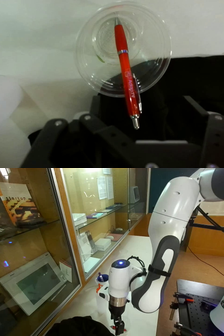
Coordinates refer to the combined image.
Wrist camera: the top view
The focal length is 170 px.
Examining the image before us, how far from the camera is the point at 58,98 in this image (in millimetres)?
272

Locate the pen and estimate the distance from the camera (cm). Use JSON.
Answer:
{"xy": [126, 70], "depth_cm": 19.8}

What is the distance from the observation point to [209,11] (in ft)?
0.74

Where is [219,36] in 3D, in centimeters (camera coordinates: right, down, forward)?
(14.9, -6.6, 24.2)

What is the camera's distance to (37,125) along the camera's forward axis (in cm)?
29.1

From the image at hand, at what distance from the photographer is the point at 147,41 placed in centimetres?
23.8

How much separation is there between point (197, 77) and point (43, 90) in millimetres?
236

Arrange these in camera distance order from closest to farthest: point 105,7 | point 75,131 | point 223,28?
point 75,131 < point 105,7 < point 223,28

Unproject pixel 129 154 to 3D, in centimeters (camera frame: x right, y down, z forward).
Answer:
(0.8, 3.2, 7.8)

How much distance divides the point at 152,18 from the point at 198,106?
0.14 metres

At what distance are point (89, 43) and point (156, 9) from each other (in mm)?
98

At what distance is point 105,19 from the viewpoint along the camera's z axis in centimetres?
22.3

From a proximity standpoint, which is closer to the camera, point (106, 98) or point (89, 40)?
point (89, 40)

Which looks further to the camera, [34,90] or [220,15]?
[34,90]

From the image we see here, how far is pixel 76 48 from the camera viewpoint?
23.8 cm

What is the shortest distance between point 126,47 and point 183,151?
142 mm

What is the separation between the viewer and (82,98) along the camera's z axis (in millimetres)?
274

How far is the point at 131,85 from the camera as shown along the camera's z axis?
7.55 inches

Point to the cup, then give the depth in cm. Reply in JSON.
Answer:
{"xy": [156, 40], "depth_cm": 23.8}
